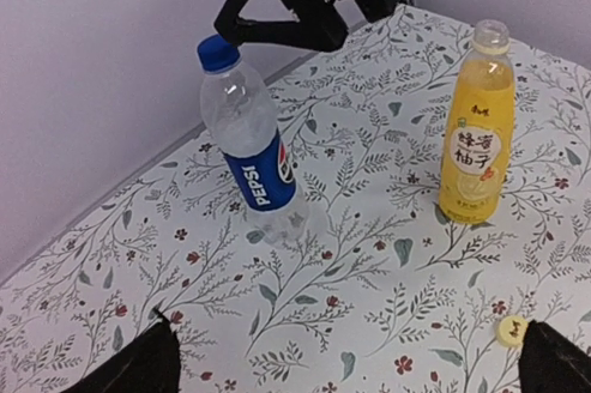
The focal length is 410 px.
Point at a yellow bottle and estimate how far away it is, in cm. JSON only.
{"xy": [481, 118], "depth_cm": 32.2}
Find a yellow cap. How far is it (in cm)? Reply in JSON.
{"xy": [511, 331], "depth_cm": 32.1}
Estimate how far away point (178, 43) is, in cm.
52.7
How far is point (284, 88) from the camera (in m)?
0.637
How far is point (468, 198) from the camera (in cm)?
38.6
